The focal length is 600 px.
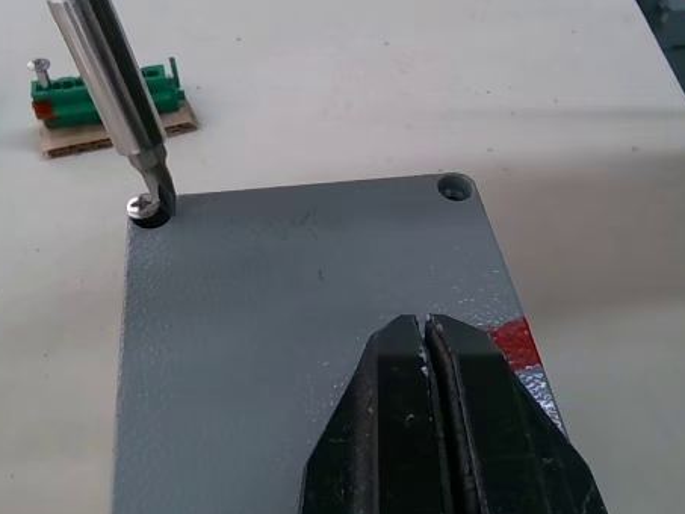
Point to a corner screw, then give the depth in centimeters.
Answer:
(145, 204), 12.1 centimeters

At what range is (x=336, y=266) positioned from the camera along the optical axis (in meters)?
0.113

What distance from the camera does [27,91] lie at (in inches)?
8.91

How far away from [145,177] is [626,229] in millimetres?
156

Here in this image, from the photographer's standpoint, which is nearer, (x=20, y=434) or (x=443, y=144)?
(x=20, y=434)

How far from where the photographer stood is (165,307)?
0.108 meters

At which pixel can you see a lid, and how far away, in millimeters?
[275,334], 103 millimeters

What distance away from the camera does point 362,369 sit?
8.5cm

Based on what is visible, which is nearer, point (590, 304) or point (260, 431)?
point (260, 431)

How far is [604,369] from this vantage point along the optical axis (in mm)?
163

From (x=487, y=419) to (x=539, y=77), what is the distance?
0.208 meters

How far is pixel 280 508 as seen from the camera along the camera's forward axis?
0.084m

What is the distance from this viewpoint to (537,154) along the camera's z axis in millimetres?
215

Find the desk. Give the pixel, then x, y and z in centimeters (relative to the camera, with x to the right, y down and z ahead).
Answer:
[334, 62], at (-0.2, -7.7, 24.2)

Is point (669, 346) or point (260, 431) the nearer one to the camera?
point (260, 431)

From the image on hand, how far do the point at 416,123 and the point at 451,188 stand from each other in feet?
0.322

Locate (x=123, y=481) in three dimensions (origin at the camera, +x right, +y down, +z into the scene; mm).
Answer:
(-34, 35, 92)

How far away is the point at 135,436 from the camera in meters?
0.096

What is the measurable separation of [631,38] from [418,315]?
0.720ft

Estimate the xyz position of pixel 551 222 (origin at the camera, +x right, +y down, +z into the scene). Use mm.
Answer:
(70, -11, 196)
